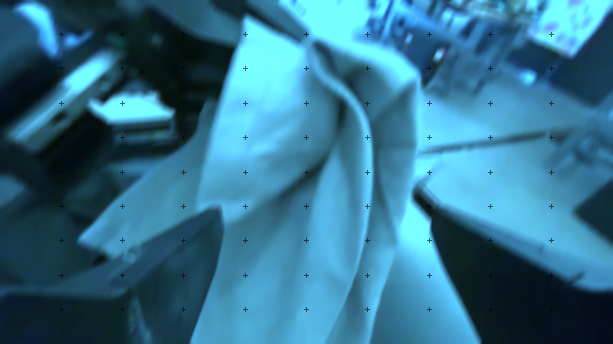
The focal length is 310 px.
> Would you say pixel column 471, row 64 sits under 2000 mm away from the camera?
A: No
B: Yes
A
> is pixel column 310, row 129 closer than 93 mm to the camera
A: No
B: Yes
A
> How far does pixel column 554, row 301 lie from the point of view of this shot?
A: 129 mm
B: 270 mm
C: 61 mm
C
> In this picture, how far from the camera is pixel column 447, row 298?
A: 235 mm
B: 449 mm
B
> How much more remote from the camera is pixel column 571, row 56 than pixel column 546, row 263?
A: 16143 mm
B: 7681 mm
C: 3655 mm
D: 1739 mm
C
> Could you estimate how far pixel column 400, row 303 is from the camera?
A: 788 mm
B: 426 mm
B
